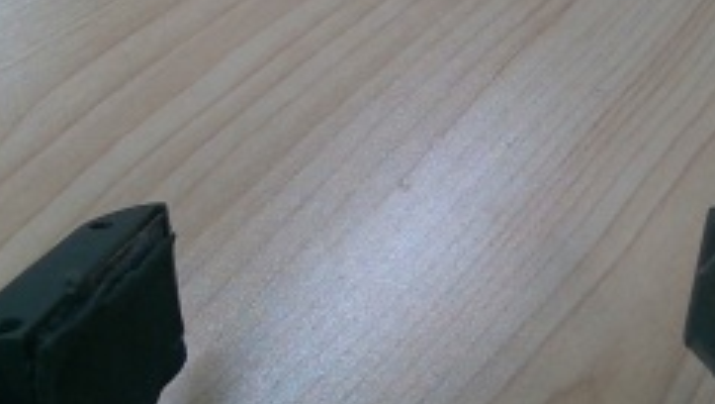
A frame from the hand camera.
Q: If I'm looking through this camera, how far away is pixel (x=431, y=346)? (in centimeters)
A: It's about 11.9 cm away.
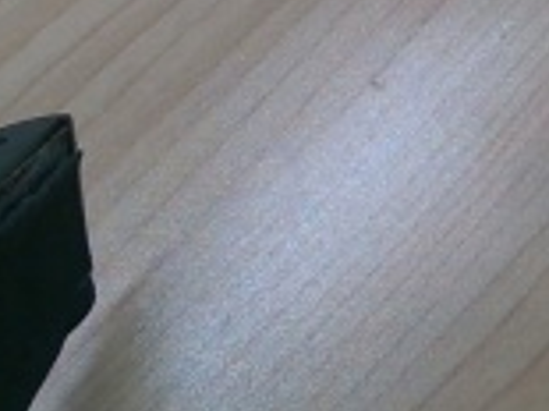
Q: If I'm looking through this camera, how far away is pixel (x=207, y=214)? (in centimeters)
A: It's about 12.6 cm away.
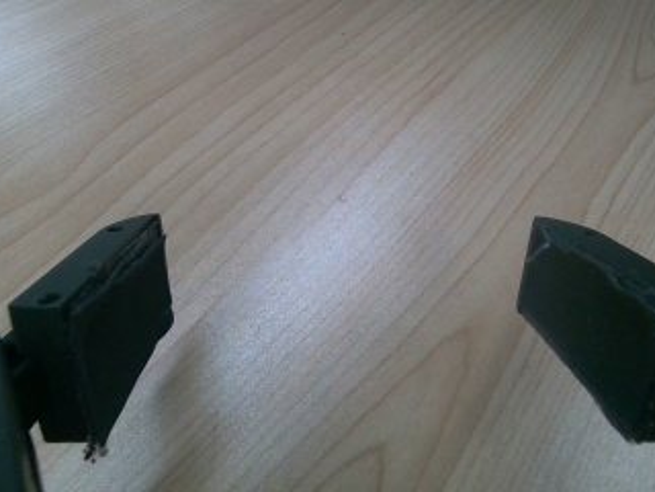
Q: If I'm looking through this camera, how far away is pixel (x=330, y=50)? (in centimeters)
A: It's about 18.0 cm away.
